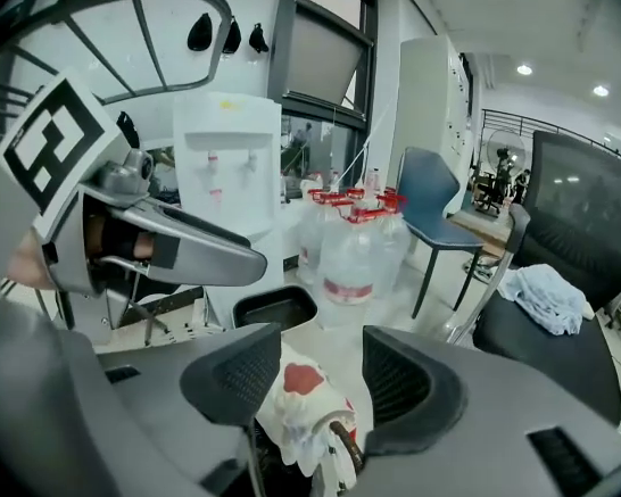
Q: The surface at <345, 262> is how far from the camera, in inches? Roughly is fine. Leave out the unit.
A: 21
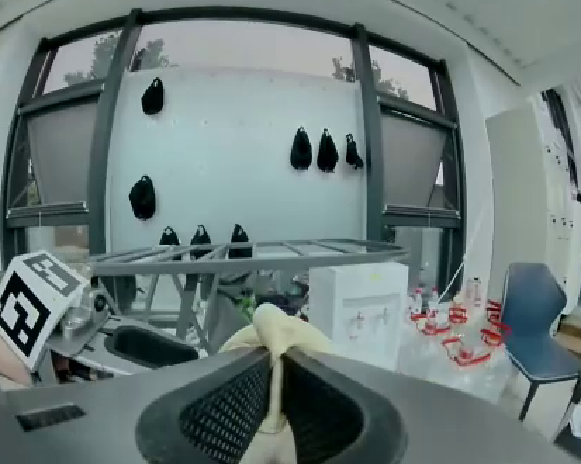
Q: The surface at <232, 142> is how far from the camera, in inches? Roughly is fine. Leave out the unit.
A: 47
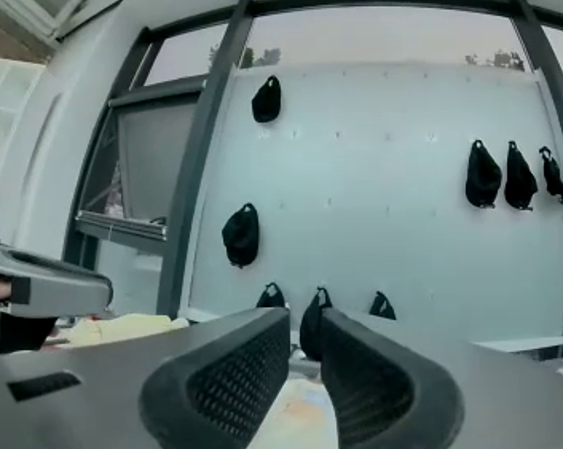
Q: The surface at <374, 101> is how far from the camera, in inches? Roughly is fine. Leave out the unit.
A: 36
